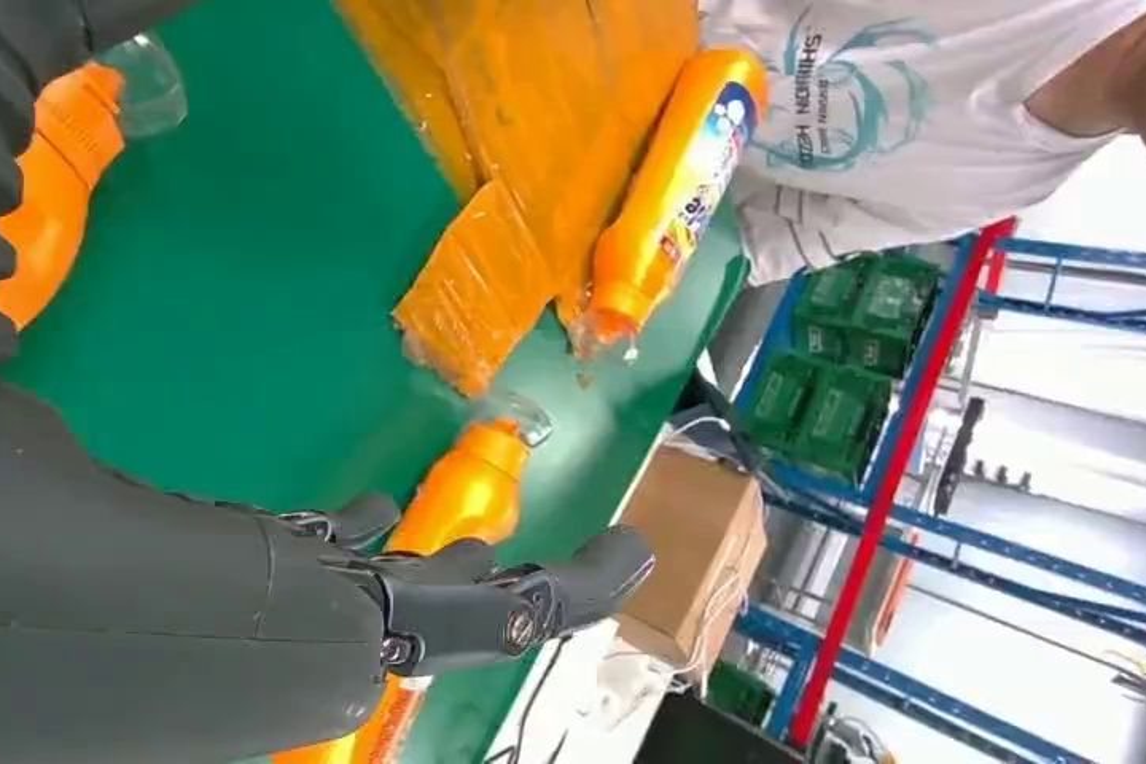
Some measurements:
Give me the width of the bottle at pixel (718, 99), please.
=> 7.5cm
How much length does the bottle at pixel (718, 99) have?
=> 27.9cm
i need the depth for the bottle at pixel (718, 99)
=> 57.2cm
